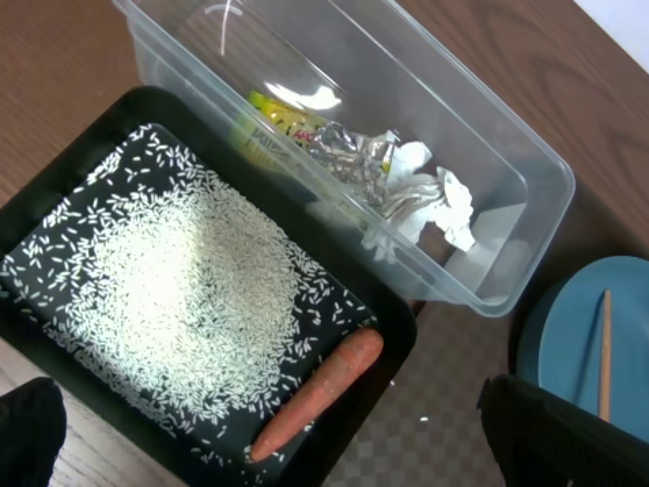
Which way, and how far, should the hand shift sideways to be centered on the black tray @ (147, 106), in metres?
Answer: 0.089 m to the left.
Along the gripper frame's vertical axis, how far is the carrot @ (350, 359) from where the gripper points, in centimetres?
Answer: 14.5 cm down.
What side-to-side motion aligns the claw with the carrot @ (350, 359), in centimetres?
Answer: 5.9 cm to the right.
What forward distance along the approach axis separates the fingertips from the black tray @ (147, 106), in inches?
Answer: 10.3 in.
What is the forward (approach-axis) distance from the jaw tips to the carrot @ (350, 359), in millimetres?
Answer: 180 mm.
